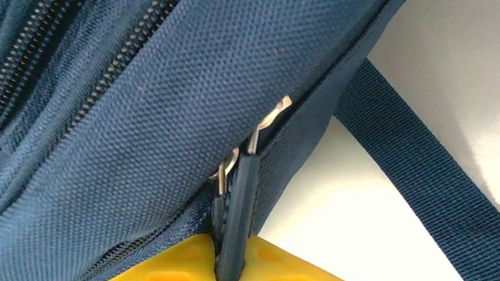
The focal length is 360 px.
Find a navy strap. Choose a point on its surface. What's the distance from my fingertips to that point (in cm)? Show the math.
Where the fingertips would meet: at (229, 256), depth ≈ 9.4 cm
Navy strap: at (428, 174), depth ≈ 13.6 cm
Forward = object depth - fingertip depth = 13.6 - 9.4 = 4.2 cm
Right of the fingertips ≈ 7.6 cm
Down from the fingertips ≈ -1.6 cm
Straight-line distance = √(forward² + right² + down²) = √(4.2² + 7.6² + (-1.6)²) = 8.8 cm
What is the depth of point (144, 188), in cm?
7.6
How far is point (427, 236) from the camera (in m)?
0.139
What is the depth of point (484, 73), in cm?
13.6
